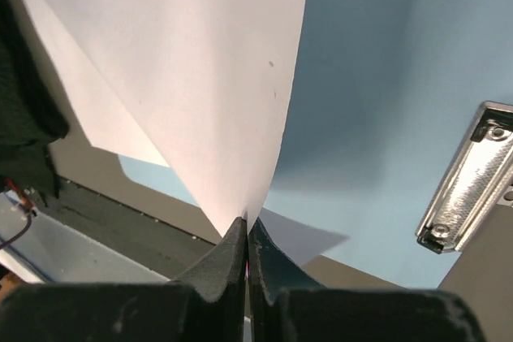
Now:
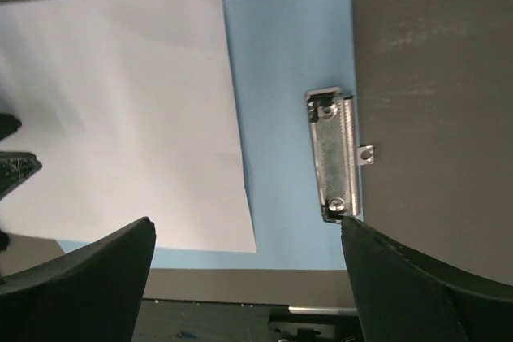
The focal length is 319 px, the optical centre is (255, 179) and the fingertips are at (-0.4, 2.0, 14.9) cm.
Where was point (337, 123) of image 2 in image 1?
[502, 151]
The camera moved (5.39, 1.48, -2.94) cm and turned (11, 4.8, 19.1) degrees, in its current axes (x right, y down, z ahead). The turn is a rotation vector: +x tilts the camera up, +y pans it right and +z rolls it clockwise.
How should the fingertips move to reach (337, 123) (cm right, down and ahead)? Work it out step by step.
In image 1: (502, 151)
Lens distortion: small
Corrected for the turn = (502, 151) rotated by (-11, -4.8, -19.1) degrees = (447, 142)
Disparity in x = 447 - 337 = 110 px
Pixels from centre = 447 - 255 = 192 px
Depth = (focal length × move right - pixels from centre × move ahead) / disparity = (319 × 5.39 - 192 × (-2.94)) / 110 = (1719.41 - (-564.48)) / 110 = 2283.89 / 110 = 20.8 cm
Right of the camera = (x - centre x) × depth / focal length = (337 - 255) × 20.8 / 319 = 5.3 cm
Down from the camera = (y - centre y) × depth / focal length = (123 - 179) × 20.8 / 319 = -3.7 cm
From the fingertips = (right, down, depth) - fingertips = (5.3, -3.7, 20.8) - (-0.4, 2.0, 14.9) = (5.7, -5.7, 5.9) cm
Between the fingers? no
